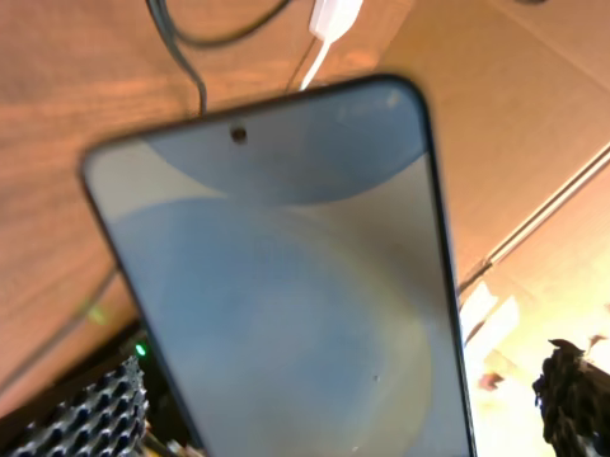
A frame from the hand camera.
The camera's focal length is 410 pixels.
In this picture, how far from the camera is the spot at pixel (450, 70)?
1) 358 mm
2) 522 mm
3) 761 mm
3
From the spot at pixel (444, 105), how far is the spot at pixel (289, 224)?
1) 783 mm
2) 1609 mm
1
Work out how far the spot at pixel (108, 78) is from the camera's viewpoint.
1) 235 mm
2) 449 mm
1
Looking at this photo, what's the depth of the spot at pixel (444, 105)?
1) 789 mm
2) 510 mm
1
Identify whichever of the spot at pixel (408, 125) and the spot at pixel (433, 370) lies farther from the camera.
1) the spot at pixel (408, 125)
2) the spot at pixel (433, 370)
2
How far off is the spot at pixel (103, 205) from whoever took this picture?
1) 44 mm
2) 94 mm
2
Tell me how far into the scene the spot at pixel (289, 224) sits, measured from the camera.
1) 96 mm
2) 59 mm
1
